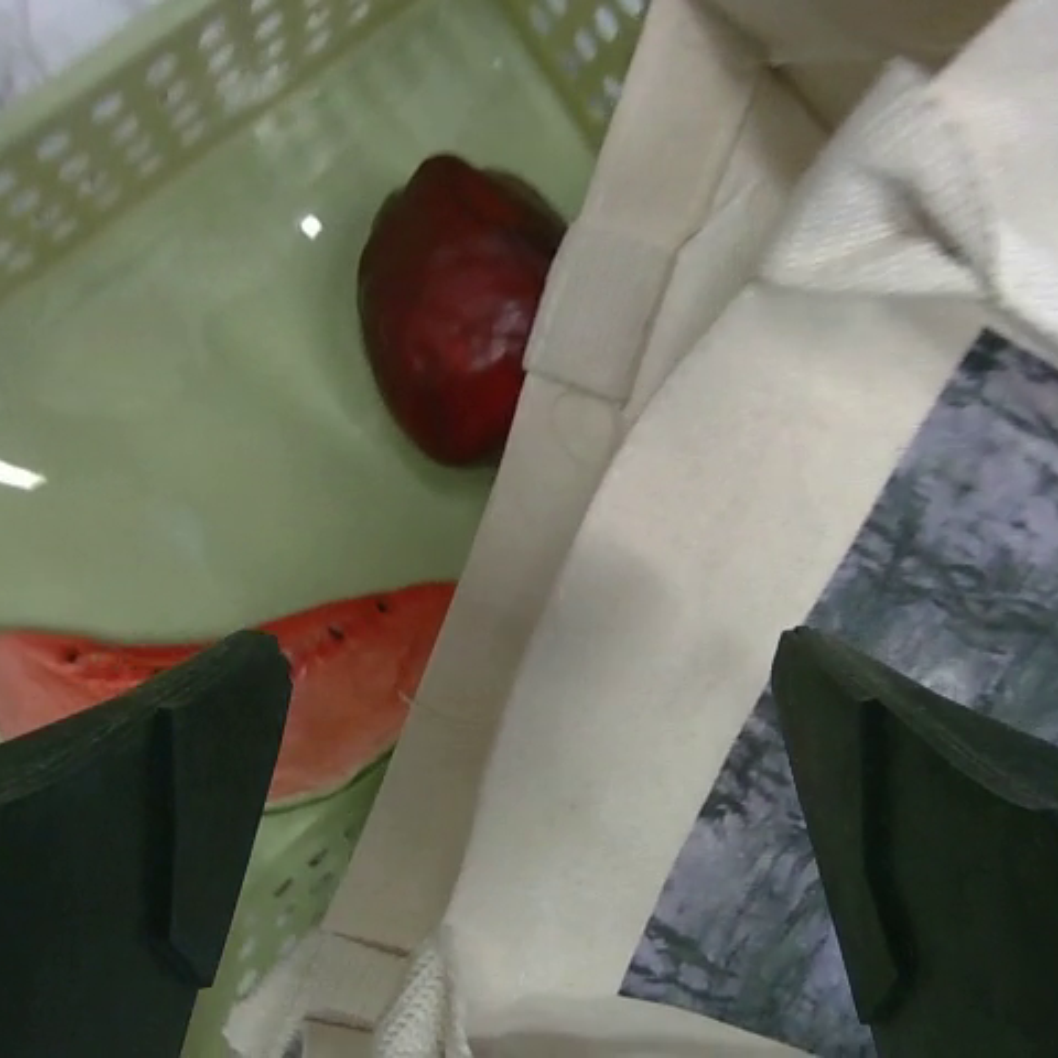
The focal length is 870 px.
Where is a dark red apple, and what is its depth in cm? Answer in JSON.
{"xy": [455, 298], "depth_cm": 23.0}
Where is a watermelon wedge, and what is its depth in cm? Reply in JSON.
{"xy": [318, 662], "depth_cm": 27.9}
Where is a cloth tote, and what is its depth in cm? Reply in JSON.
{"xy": [737, 552], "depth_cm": 18.5}
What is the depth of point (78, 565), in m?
0.273
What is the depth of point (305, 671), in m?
0.277
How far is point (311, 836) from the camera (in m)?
0.305
